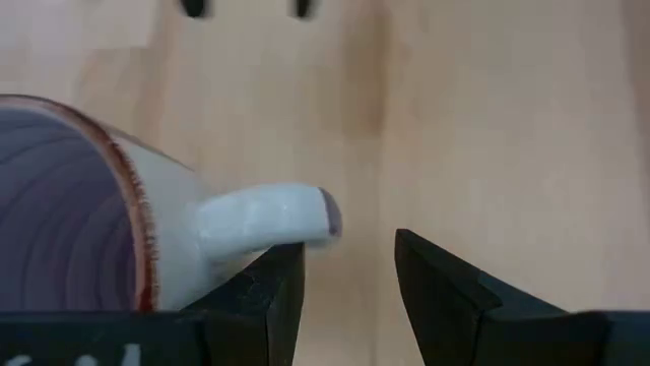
Q1. The pale handle at column 266, row 218 or the spot at column 201, row 47, farther from camera?
a. the spot at column 201, row 47 b. the pale handle at column 266, row 218
A1. a.

Q2. If you measured straight from the pale handle at column 266, row 218 to the spot at column 201, row 47 with a ruler, what would you get?
a. 91 mm b. 157 mm
A2. b.

Q3. What distance is the spot at column 272, row 83 from the camera at?
a. 116 mm b. 179 mm
A3. b.

Q4. What's nearer the camera in this picture, the spot at column 391, row 57 or the spot at column 436, row 341?
a. the spot at column 391, row 57 b. the spot at column 436, row 341
A4. b.

Q5. Give the depth of the spot at column 523, row 327 relative to the camera.
a. 85 mm b. 16 mm c. 49 mm d. 28 mm
A5. c.

